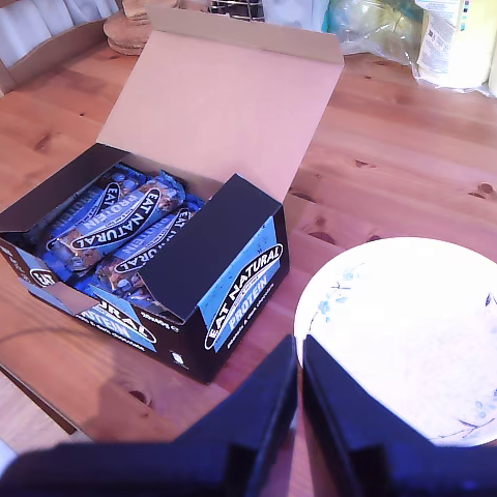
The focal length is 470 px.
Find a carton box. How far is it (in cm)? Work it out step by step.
Position in the image: (221, 104)
Edges: (86, 322), (287, 28)
Size in pixels = √((287 − 86)² + (322 − 28)²) = 356 px
True size ≈ 32.4 cm
Depth = focal length × true size ÷ size in pixels = 470 × 32.4 ÷ 356 = 42.8 cm
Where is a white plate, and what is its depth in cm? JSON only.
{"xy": [431, 325], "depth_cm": 40.1}
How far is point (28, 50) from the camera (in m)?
0.85
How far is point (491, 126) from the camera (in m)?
0.60
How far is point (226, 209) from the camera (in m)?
0.38
